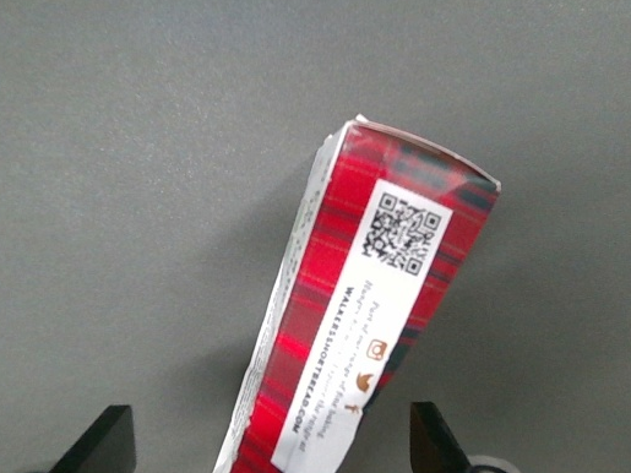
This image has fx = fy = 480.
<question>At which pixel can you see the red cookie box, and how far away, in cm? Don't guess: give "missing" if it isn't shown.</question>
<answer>(354, 347), 11 cm</answer>
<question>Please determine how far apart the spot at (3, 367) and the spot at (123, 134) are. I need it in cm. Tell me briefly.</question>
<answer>Measured point to point, the spot at (3, 367) and the spot at (123, 134) are 12 cm apart.</answer>
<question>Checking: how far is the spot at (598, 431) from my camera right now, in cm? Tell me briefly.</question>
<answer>Relative to the camera, the spot at (598, 431) sits at a depth of 23 cm.</answer>
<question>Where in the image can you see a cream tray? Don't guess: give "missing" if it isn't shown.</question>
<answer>missing</answer>
